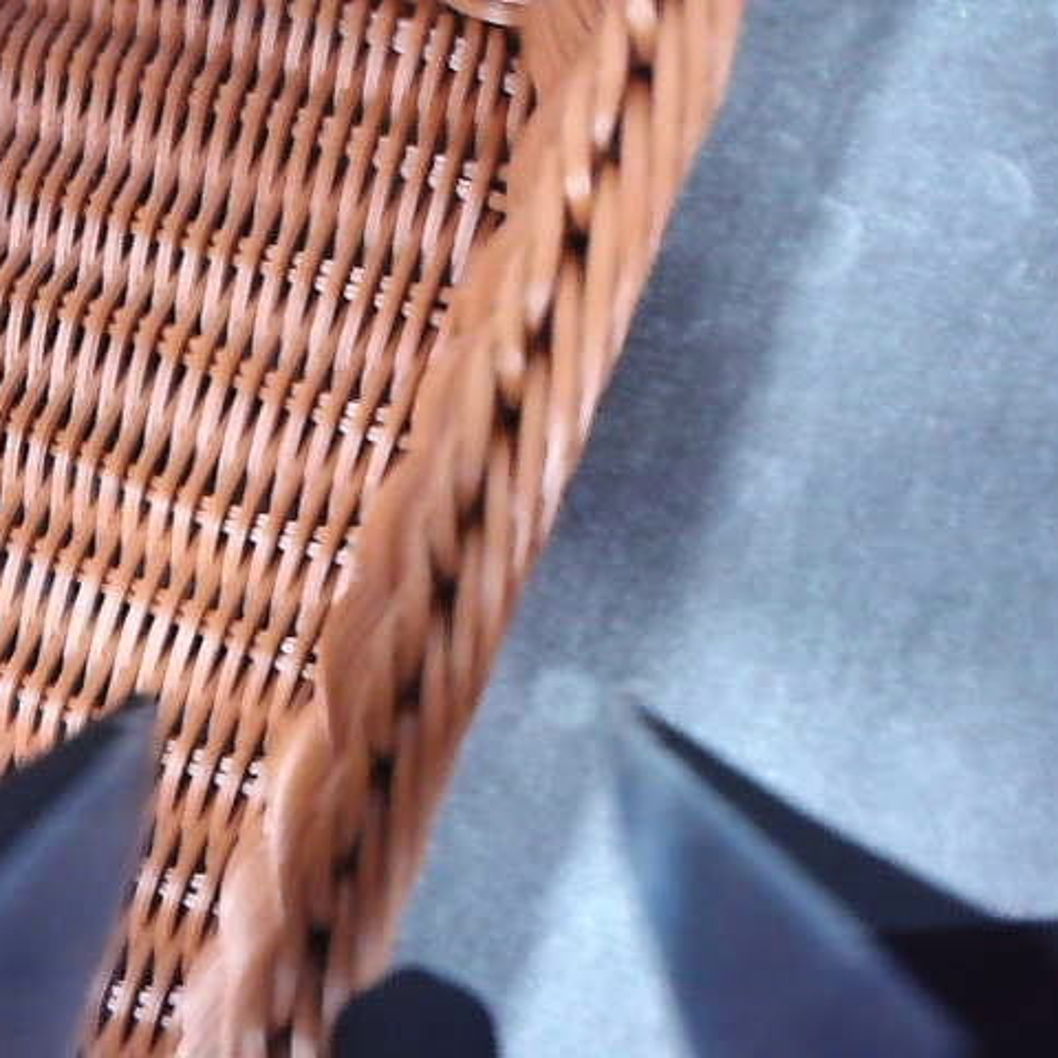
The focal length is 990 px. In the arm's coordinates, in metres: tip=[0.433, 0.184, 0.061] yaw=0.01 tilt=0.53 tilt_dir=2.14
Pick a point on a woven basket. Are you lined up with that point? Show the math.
Woven basket: at (155, 347)
Spot straight below the gripper: (400, 717)
Error right in the picture ≈ -0.059 m
Error up in the picture ≈ 0.063 m
Picture right, in the arm's axes = (cos(yaw), sin(yaw)) = (cos(0.01), sin(0.01)) = (1.000, 0.010)
Picture up, in the arm's axes = (-sin(yaw), cos(yaw)) = (-0.010, 1.000)
Move = error right × picture right + error up × picture up = -0.059 × (1.000, 0.010) + 0.063 × (-0.010, 1.000) = (-0.060, 0.062) m
New position = tip + move = (0.433, 0.184) + (-0.060, 0.062) = (0.373, 0.246) m
Distance to move = √((-0.060)² + 0.062²) = 0.086 m
Lined up (within 0.02 m)? 0.086 ≥ 0.02, so no
